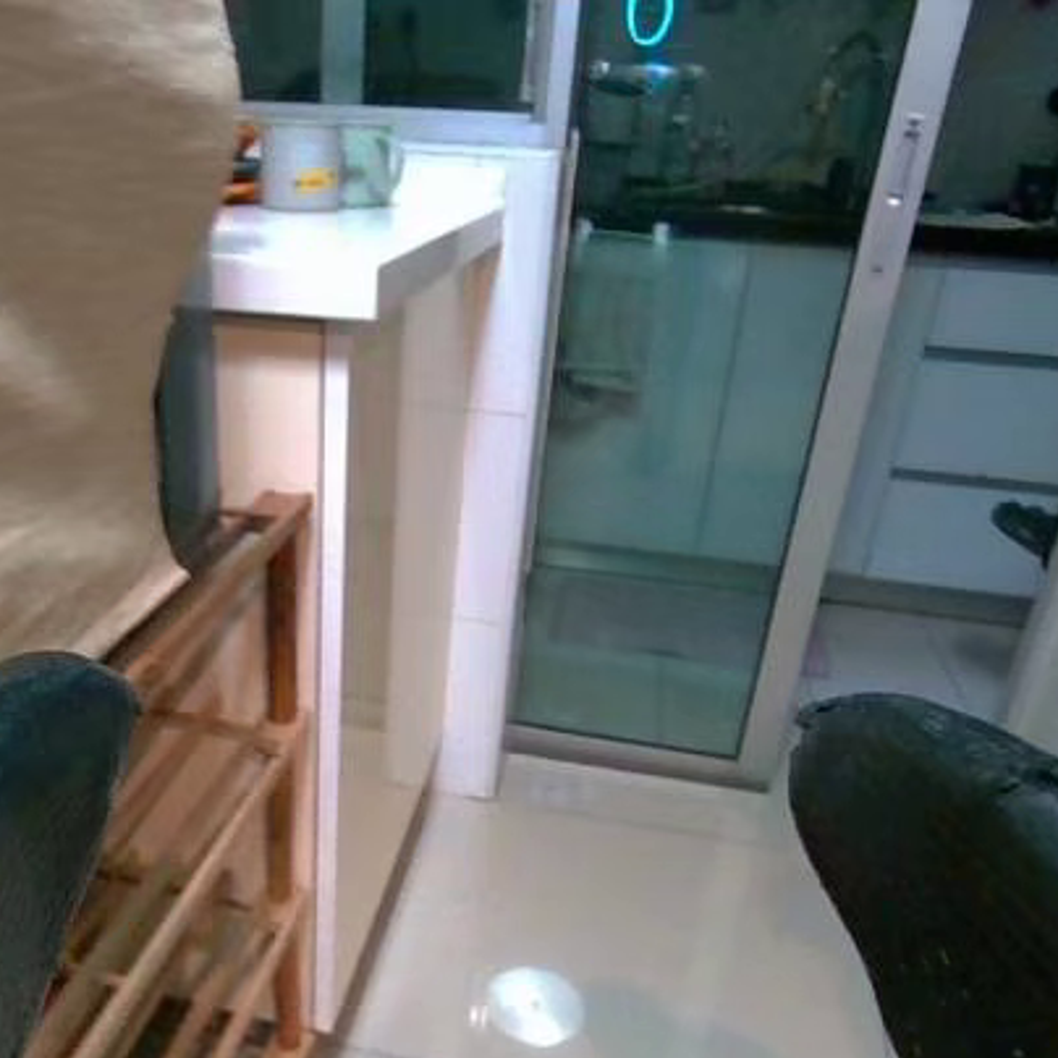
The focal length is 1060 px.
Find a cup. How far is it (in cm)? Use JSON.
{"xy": [302, 150], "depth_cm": 89.8}
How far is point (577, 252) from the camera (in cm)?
116.1
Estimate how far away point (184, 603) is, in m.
0.58
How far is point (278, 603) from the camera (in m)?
0.76
